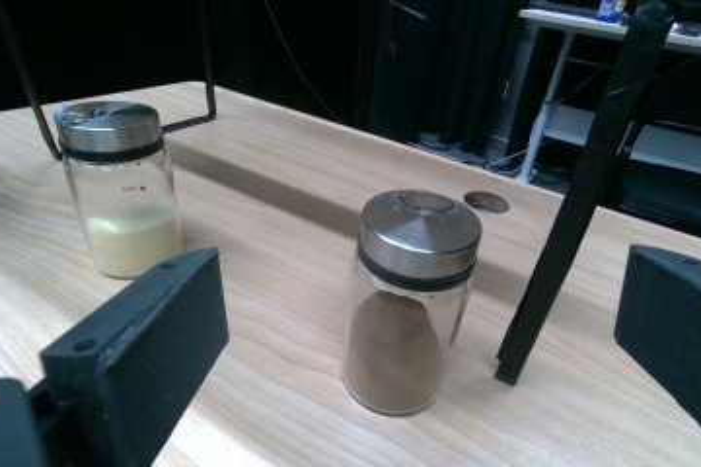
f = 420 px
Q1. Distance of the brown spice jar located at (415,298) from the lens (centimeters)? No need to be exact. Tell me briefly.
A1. Along the camera's viewing axis, the brown spice jar located at (415,298) is 18 cm out.

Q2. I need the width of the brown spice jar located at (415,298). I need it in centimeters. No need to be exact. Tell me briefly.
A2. The width of the brown spice jar located at (415,298) is 6 cm.

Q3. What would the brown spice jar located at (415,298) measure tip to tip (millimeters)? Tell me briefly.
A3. The estimate for the length of the brown spice jar located at (415,298) is 118 mm.

